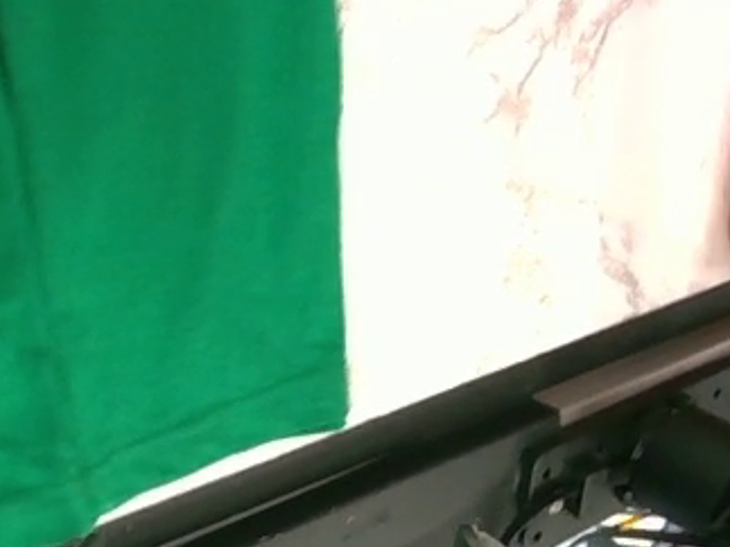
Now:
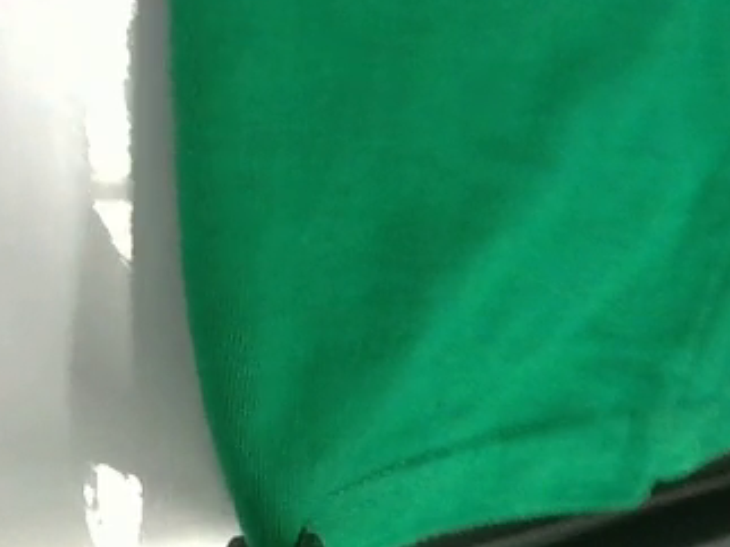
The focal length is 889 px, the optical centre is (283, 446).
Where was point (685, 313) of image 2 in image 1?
[58, 422]
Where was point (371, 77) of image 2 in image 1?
out of view
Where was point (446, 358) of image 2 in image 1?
out of view
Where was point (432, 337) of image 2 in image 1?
out of view
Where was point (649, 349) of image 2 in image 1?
[41, 447]
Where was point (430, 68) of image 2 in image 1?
out of view
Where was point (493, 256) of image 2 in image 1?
out of view
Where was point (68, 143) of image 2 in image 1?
out of view
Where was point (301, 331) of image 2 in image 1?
out of view
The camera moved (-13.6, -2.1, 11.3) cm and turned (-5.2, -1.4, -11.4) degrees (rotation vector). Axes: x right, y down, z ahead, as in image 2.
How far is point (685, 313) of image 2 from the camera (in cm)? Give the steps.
In image 1: (58, 422)
Lens distortion: small
Corrected for the turn = (58, 422) rotated by (5.2, 1.4, 11.4) degrees = (96, 300)
Shift in x = 96 - 685 = -589 px
Pixels from centre = 96 - 283 = -187 px
Depth = (focal length × move right - pixels from centre × move ahead) / shift = (889 × (-13.6) - (-187) × 11.3) / (-589) = (-12090.4 - (-2113.1)) / (-589) = -9977.3 / (-589) = 16.9 cm
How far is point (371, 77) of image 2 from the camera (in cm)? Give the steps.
In image 1: out of view, so can't triangulate
Depth ≈ 11.2 cm
